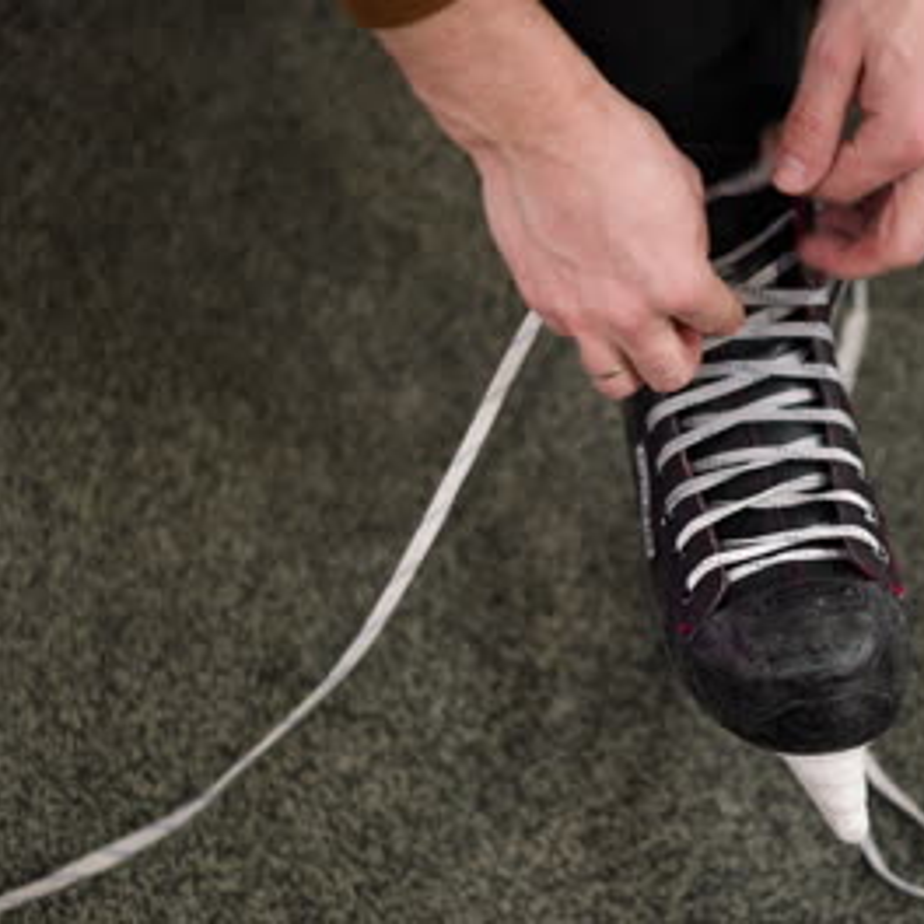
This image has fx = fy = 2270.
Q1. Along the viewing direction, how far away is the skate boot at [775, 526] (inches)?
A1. 35.3 in.

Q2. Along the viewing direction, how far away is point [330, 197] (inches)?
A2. 43.3 in.

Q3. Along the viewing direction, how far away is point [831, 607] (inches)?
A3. 34.4 in.

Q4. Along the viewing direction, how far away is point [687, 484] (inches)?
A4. 35.6 in.

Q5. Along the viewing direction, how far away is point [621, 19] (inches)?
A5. 33.1 in.

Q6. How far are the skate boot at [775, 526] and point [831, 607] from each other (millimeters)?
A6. Just about 43 mm.

